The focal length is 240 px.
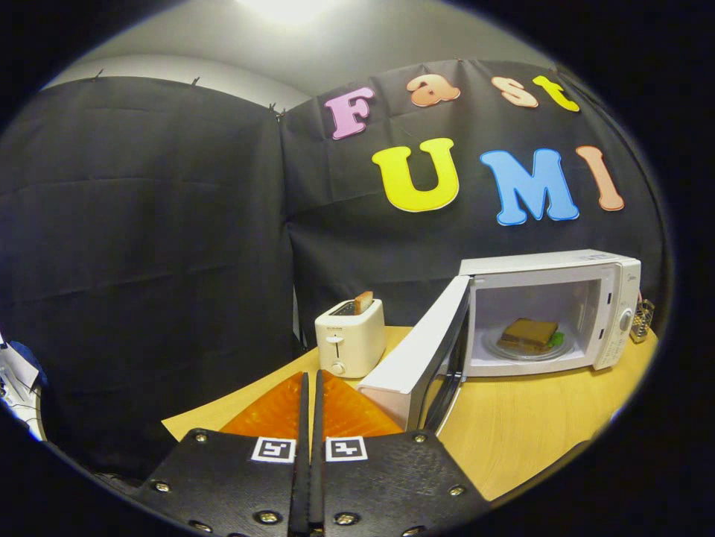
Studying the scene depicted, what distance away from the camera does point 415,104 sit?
2.577 feet

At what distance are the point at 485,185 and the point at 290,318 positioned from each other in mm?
1000

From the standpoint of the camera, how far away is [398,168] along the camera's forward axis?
0.865 m

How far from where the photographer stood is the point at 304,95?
6.561ft

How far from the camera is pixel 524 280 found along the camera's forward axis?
0.343 m

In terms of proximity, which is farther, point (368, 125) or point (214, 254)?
point (368, 125)

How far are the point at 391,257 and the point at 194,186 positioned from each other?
2.597 ft

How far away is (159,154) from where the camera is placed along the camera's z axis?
1.796ft

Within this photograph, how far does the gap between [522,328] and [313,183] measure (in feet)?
3.270

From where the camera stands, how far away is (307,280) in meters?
1.086

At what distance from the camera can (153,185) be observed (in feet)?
1.795

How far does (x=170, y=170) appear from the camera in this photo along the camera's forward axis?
1.962 ft

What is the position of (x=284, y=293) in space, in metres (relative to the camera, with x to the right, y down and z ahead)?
(-0.313, 0.124, 1.021)

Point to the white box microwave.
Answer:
(578,309)

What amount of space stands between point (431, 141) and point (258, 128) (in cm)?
79.6

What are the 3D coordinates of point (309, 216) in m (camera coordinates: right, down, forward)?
(-0.208, -0.267, 1.052)

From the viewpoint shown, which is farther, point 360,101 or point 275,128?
point 275,128

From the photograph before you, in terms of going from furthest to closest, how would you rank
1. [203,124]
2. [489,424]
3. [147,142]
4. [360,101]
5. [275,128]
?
[275,128] > [360,101] > [203,124] > [147,142] > [489,424]
